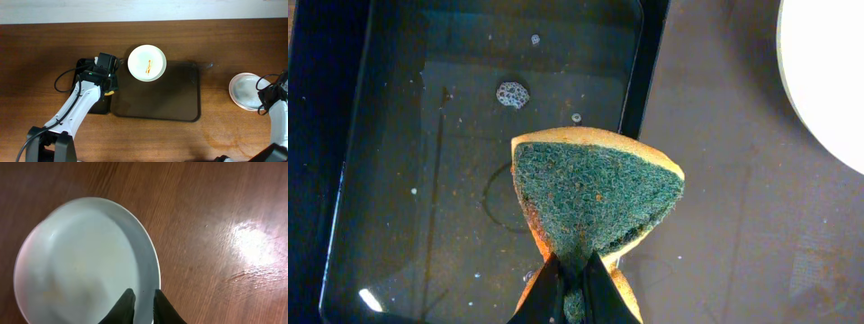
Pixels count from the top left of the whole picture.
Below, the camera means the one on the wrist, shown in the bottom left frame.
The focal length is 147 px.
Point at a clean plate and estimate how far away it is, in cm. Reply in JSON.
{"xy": [81, 265], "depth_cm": 21.6}
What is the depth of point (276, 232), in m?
0.208
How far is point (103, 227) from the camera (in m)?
0.221
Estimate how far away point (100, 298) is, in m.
0.206
